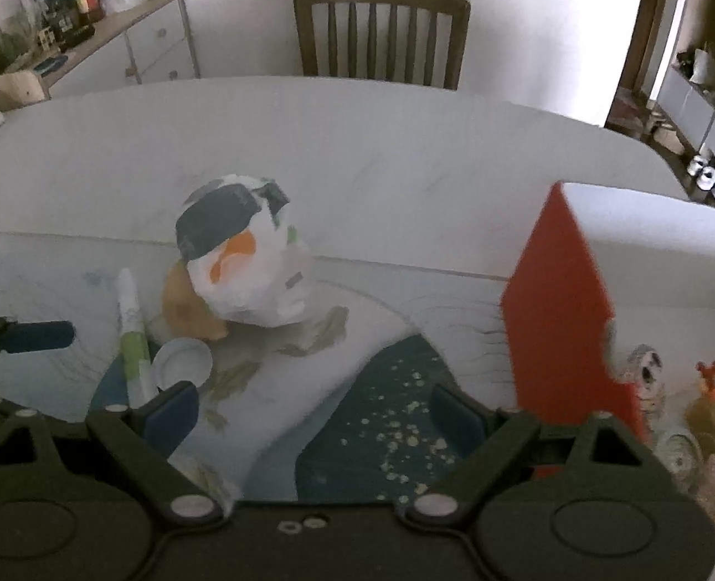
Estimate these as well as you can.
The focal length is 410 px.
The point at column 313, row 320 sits 269 mm from the camera.
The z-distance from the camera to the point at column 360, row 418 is 231 mm.
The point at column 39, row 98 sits 514 mm from the camera.
